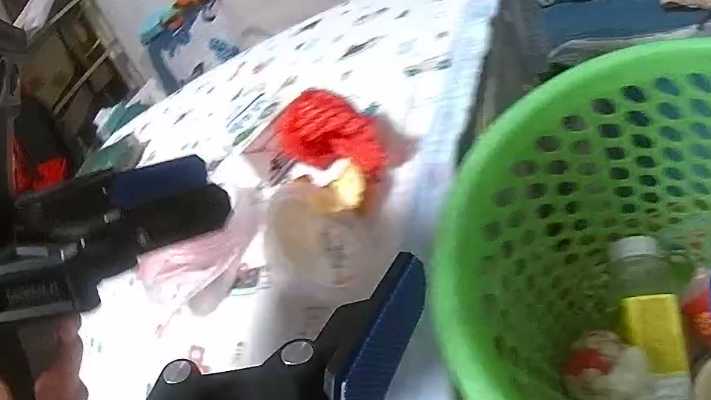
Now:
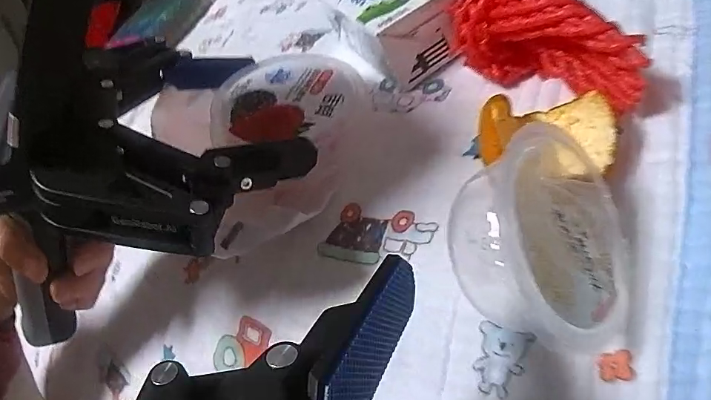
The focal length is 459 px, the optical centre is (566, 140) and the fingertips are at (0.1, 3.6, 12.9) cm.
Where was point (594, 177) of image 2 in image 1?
[349, 212]
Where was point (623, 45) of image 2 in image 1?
[359, 126]
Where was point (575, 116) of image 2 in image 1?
[345, 177]
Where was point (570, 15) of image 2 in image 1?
[332, 115]
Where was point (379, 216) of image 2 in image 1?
[256, 266]
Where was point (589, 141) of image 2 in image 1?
[349, 190]
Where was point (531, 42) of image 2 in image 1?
[321, 138]
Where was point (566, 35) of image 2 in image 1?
[333, 129]
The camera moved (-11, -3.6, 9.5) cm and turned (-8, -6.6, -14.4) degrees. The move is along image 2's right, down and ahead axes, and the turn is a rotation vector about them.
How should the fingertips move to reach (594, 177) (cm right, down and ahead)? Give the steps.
Same point in image 1: (349, 212)
Lens distortion: too large to triangulate
Estimated depth ~ 16.0 cm
Right of the camera = (x - centre x) * depth / focal length = (594 - 566) * 16.0 / 459 = 1.0 cm
Down from the camera = (y - centre y) * depth / focal length = (177 - 140) * 16.0 / 459 = 1.3 cm
From the fingertips = (right, down, depth) - fingertips = (1.0, 1.3, 16.0) - (0.1, 3.6, 12.9) = (0.9, -2.3, 3.1) cm
Would closing now pinch that exact spot? no
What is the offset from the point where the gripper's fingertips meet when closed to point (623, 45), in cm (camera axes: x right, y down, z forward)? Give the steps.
Same point in image 1: (359, 126)
Lens distortion: too large to triangulate
Estimated depth ~ 17.9 cm
Right of the camera = (x - centre x) * depth / focal length = (623 - 566) * 17.9 / 459 = 2.2 cm
Down from the camera = (y - centre y) * depth / focal length = (45 - 140) * 17.9 / 459 = -3.7 cm
From the fingertips = (right, down, depth) - fingertips = (2.2, -3.7, 17.9) - (0.1, 3.6, 12.9) = (2.1, -7.3, 5.0) cm
Would closing now pinch that exact spot? no
